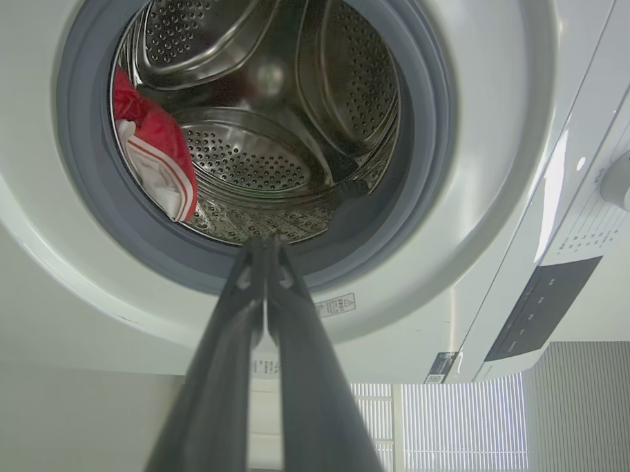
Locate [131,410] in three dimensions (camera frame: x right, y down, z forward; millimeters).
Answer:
(-597, 573, 1060)

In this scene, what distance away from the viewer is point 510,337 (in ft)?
1.423

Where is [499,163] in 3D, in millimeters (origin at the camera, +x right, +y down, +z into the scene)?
(159, -63, 315)

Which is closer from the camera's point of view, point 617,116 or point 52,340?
point 617,116

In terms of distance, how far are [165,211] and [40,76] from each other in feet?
0.617

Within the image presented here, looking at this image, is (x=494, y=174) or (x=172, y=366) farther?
(x=172, y=366)

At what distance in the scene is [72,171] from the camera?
0.969ft

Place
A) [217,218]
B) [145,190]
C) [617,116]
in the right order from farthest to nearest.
1. [217,218]
2. [145,190]
3. [617,116]

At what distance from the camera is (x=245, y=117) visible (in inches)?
25.46

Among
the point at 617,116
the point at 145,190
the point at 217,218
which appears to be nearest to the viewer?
the point at 617,116

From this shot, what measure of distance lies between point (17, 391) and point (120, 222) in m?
0.552

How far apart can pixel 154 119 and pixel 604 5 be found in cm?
43.3

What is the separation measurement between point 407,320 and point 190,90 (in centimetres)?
53.9

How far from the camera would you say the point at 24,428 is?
604 millimetres

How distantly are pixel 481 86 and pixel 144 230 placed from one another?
0.343 meters

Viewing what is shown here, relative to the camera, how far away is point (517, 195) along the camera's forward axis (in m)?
0.319

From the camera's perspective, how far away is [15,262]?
0.329 meters

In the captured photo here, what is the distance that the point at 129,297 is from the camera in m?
0.388

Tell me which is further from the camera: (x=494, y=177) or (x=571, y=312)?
(x=571, y=312)

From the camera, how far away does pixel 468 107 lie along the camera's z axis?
29.0 centimetres

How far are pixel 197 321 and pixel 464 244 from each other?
0.313 metres

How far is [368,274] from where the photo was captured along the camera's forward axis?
0.386 metres

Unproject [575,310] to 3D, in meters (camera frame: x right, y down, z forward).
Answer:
(0.305, 0.088, 0.438)
